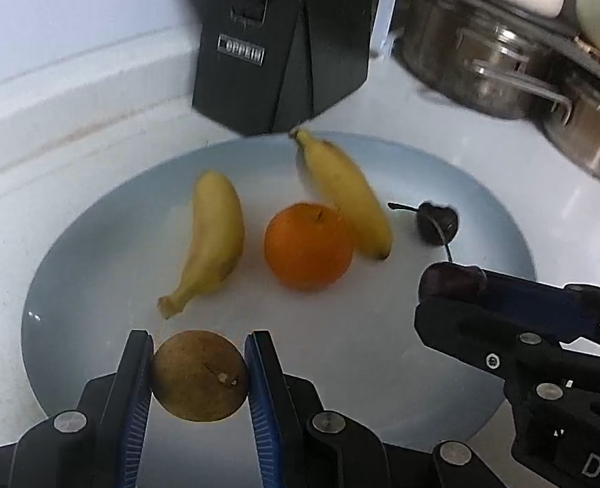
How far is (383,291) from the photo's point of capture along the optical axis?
0.243m

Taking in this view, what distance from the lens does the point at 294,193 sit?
0.280 meters

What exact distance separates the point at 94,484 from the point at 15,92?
286mm

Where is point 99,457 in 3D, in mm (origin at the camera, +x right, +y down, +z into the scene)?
(-33, 39, 62)

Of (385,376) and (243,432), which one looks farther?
(385,376)

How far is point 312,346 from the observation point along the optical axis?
8.27 inches

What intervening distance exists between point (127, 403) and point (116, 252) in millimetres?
156

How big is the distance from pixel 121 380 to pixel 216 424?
0.101 metres

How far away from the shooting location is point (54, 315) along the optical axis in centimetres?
17.4

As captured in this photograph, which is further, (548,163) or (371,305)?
(548,163)

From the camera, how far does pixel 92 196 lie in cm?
25.6

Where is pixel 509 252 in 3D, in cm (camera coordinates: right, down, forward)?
(14.7, 0.6, 27.0)

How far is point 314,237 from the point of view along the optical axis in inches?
8.32

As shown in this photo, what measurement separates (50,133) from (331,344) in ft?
0.818

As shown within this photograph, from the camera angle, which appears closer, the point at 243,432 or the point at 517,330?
the point at 517,330

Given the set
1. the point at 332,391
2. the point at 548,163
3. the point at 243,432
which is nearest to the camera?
the point at 243,432

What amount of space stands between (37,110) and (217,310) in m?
0.199

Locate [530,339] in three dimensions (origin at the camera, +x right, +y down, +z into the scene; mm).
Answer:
(68, 27, 108)

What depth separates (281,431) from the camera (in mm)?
76

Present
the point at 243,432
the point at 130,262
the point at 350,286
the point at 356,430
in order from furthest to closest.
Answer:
the point at 350,286 > the point at 130,262 > the point at 243,432 > the point at 356,430

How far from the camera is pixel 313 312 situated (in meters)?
0.224

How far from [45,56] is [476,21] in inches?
16.56

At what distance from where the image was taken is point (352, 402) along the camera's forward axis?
0.193 meters
